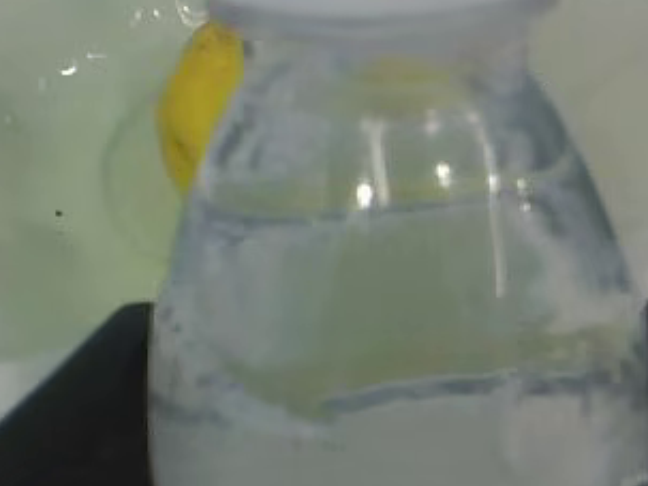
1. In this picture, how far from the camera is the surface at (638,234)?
28.5 centimetres
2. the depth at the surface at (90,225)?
29.0 centimetres
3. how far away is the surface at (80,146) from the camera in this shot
30.8 centimetres
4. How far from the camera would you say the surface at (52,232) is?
28.5 centimetres
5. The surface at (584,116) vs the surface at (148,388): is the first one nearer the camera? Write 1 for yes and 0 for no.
0
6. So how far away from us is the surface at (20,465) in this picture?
8.9 centimetres
